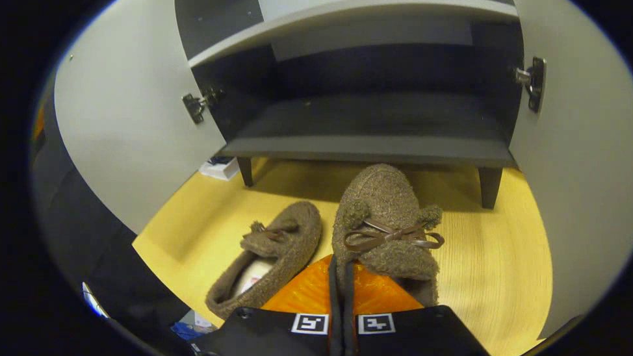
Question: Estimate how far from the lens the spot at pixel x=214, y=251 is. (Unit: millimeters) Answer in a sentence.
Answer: From the lens, the spot at pixel x=214, y=251 is about 326 mm away.

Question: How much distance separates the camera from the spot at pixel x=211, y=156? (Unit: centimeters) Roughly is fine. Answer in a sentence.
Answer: The z-distance from the camera to the spot at pixel x=211, y=156 is 32 cm.

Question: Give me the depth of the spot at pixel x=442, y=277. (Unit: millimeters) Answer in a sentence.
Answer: The estimated depth of the spot at pixel x=442, y=277 from the camera is 194 mm.

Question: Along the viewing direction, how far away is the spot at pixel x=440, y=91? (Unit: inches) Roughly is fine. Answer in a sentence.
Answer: In this image, the depth of the spot at pixel x=440, y=91 is roughly 13 in.

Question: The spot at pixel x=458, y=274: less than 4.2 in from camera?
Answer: no

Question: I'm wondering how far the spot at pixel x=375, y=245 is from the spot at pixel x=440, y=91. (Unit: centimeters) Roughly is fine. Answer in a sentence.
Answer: A straight line from the spot at pixel x=440, y=91 to the spot at pixel x=375, y=245 would be 38 cm long.

